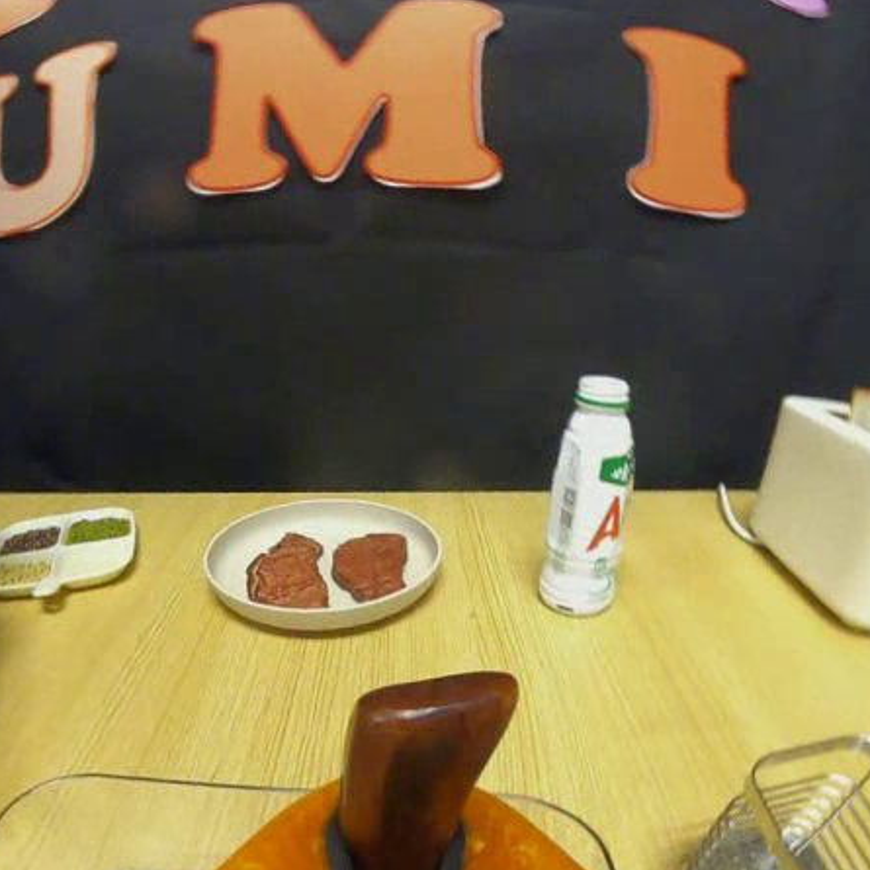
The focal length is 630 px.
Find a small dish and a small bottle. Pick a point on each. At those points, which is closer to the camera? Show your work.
Small dish: pixel (329, 519), depth: about 62.4 cm
Small bottle: pixel (597, 450), depth: about 40.9 cm
Compare the depths: 40.9 < 62.4
Closer to the camera: small bottle
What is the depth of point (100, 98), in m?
0.562
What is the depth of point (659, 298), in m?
0.657
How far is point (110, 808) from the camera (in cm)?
28.1
